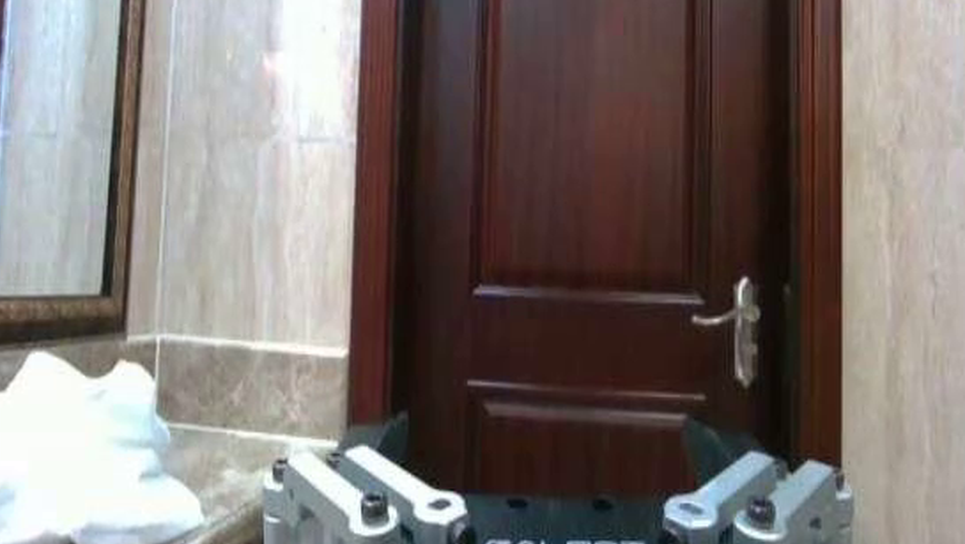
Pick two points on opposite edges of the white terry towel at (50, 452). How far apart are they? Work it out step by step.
Actual size: about 20.5 cm
Opposite edges: (30, 356), (70, 541)
Size in the image = sqrt((70 - 30)^2 + (541 - 356)^2) = 189 px
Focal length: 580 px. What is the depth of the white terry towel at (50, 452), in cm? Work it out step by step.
Distance from the camera = focal length * actual size / size in the image = 580 * 20.5 / 189 = 62.9 cm
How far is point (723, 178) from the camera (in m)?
1.06
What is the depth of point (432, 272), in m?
1.11
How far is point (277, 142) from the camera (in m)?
1.07
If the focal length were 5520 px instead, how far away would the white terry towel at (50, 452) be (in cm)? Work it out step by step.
Distance from the camera = focal length * actual size / size in the image = 5520 * 20.5 / 189 = 598.7 cm
